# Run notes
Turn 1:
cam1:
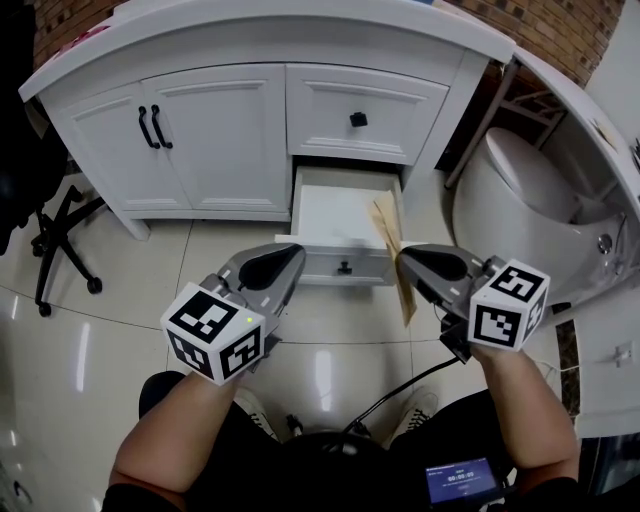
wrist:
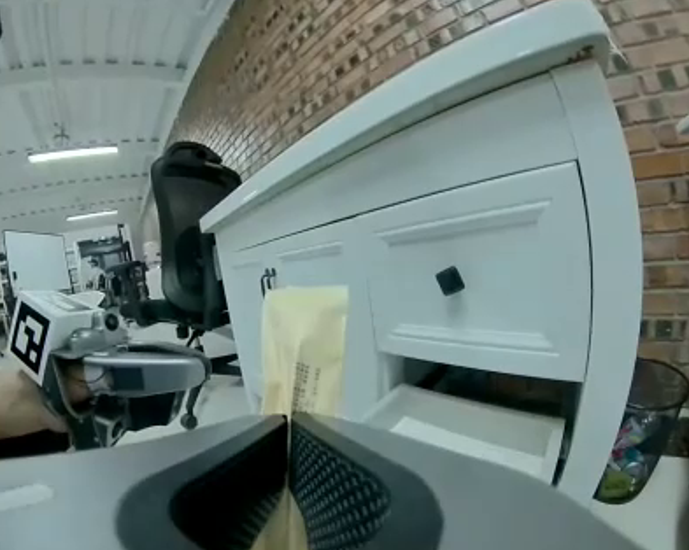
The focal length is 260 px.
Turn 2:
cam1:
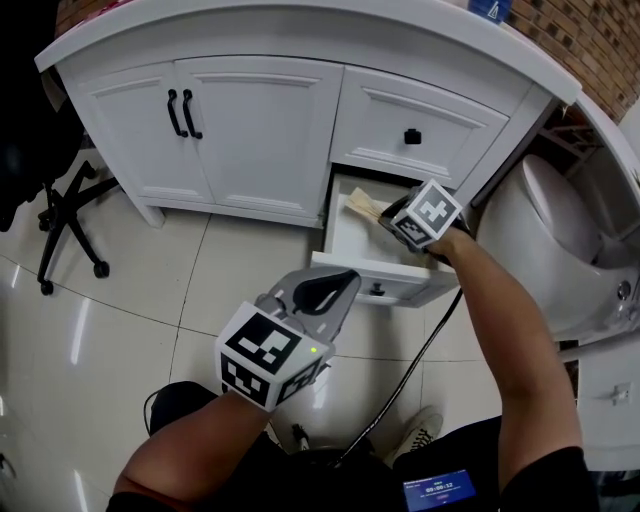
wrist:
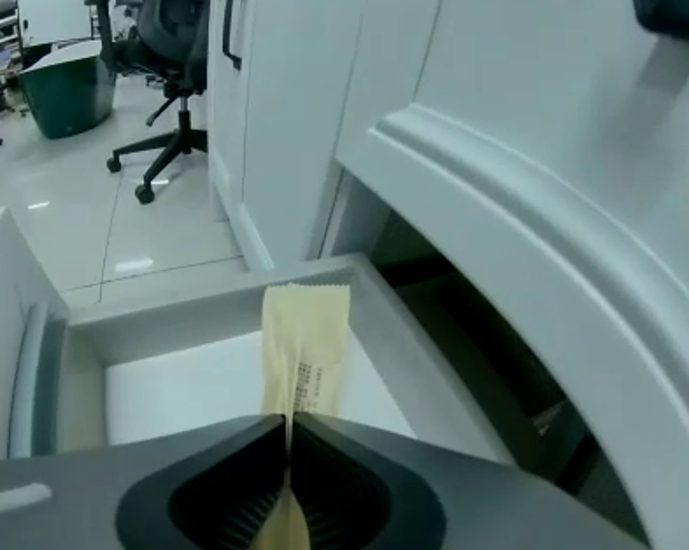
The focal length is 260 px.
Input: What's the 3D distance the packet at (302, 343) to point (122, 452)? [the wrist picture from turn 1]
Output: 3.4 inches
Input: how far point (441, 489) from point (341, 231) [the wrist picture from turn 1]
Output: 15.6 inches
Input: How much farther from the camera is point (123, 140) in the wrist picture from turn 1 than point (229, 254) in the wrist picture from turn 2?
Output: 78.1 inches
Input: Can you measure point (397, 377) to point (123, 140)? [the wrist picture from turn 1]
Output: 170.8 inches
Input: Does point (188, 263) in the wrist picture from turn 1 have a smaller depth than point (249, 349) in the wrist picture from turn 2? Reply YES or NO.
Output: NO
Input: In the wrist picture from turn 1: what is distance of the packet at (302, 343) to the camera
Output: 4.8 inches
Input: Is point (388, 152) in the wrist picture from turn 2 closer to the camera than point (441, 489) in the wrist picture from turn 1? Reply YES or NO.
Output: NO
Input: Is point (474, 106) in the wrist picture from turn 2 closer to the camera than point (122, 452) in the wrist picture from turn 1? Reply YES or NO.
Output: NO
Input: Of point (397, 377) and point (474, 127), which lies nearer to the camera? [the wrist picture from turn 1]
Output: point (474, 127)
